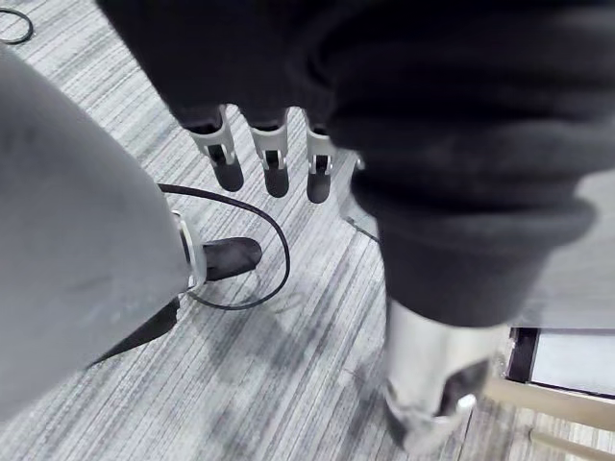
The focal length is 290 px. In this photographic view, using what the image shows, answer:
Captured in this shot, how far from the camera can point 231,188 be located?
16.8 cm

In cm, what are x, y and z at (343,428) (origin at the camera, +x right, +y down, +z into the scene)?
(5.2, 34.8, 53.4)

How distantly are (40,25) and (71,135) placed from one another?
0.71 meters

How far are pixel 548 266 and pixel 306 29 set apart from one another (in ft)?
1.77

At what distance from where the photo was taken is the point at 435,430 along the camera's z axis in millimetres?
106

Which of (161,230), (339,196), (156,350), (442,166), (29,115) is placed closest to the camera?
(442,166)

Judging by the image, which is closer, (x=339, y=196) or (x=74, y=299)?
(x=74, y=299)

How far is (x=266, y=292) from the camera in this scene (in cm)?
54.8

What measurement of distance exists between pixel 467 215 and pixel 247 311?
1.704ft

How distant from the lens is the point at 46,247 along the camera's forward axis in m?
0.09

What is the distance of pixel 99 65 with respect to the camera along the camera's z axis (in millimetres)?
545

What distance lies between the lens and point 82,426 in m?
0.42

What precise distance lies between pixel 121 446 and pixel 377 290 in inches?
19.73

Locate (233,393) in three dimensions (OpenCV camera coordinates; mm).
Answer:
(-136, 259, 490)

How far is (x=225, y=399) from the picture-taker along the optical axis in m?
0.48

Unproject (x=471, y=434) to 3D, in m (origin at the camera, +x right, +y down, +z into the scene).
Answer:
(0.332, 0.415, 0.617)

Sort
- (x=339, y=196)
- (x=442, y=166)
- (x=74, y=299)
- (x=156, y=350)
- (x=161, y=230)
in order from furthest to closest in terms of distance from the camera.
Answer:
1. (x=339, y=196)
2. (x=156, y=350)
3. (x=161, y=230)
4. (x=74, y=299)
5. (x=442, y=166)

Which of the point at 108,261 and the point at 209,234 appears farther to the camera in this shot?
the point at 209,234

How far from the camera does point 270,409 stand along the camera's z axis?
50.2 cm

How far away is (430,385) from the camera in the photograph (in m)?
0.10

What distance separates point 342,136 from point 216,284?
512 millimetres

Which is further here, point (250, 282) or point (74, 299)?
point (250, 282)

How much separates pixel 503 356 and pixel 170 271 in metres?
0.78
